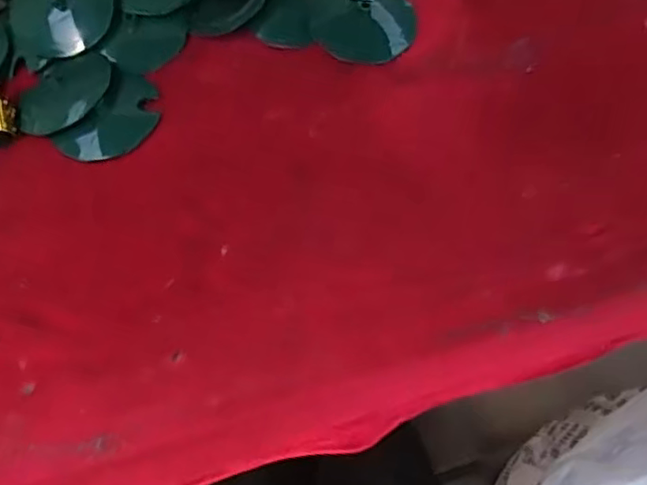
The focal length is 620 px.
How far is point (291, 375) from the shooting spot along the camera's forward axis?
1.099ft

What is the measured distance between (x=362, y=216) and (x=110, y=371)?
6.62 inches

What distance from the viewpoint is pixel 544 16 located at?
1.468 ft

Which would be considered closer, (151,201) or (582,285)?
(582,285)

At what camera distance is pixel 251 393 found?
333mm

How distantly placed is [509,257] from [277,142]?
16.4cm

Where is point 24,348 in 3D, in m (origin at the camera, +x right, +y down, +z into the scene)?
(-0.169, 0.060, 0.351)

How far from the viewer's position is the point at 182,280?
36.3 cm

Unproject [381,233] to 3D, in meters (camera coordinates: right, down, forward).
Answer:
(0.034, -0.005, 0.369)

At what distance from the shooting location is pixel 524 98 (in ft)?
1.346

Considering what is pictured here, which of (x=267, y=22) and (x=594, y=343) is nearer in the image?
(x=594, y=343)

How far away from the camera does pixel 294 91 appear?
1.414 ft

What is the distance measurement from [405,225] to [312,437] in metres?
0.146

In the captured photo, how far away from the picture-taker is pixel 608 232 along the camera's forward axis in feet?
1.158

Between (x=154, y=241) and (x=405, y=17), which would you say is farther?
(x=405, y=17)

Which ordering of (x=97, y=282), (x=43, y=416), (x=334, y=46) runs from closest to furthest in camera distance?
(x=43, y=416) → (x=97, y=282) → (x=334, y=46)

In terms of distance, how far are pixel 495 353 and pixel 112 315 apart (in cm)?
21.9

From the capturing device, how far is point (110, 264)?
0.376m

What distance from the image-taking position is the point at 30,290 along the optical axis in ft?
1.223

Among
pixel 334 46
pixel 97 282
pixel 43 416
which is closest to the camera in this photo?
pixel 43 416

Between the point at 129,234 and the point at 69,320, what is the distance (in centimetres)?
6.3

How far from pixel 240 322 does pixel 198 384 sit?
0.132 ft

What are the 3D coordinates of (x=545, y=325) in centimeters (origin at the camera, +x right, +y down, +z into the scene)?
(12.1, 4.5, 34.0)
